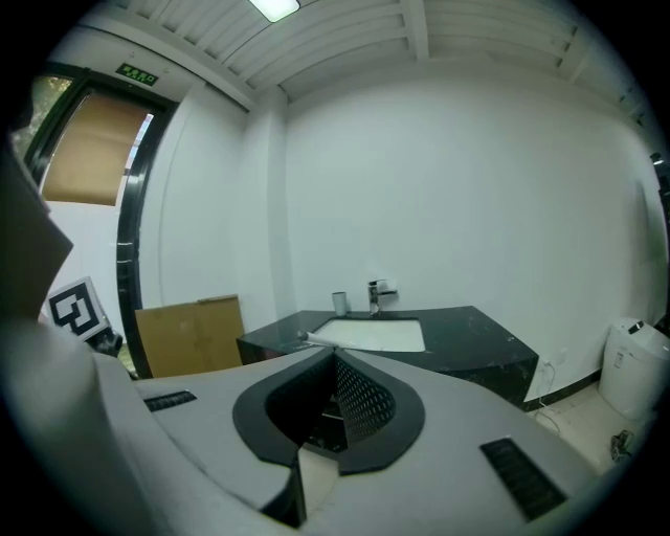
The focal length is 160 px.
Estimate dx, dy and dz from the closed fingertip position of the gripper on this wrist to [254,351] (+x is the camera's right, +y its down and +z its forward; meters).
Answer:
(-0.317, 0.286, 0.447)

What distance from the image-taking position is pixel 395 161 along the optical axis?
879 mm

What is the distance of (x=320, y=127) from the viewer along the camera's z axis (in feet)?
3.553

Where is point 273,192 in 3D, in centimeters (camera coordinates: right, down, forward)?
(-46.8, -57.0, 109.1)

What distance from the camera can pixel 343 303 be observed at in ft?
3.135

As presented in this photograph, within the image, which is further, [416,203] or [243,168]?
[243,168]

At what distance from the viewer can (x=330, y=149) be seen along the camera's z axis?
1.053 meters

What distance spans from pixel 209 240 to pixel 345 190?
1.070 meters

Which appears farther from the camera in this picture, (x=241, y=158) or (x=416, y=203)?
(x=241, y=158)

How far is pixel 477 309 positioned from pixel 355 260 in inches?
30.75

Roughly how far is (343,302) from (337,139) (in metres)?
1.202

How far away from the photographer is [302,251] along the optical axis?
1155 millimetres

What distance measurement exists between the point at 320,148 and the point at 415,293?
1.272 metres

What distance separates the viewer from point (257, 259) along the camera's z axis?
41.94 inches

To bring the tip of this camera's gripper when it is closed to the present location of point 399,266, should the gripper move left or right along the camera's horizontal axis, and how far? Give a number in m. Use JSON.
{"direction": "right", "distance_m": 0.386}

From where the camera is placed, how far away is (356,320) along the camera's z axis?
0.860m

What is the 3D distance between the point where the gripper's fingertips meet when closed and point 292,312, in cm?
110.5

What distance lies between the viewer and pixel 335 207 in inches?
41.18

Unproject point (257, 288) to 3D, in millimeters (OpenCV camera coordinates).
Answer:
(-567, 154, 1070)

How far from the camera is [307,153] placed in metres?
1.136

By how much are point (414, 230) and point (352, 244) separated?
1.273ft

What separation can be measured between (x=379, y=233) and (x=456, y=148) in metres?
0.784

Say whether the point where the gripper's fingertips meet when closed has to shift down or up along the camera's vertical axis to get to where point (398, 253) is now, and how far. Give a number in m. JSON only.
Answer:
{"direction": "up", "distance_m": 0.132}

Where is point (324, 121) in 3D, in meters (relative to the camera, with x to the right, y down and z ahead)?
(-0.098, -1.244, 1.071)
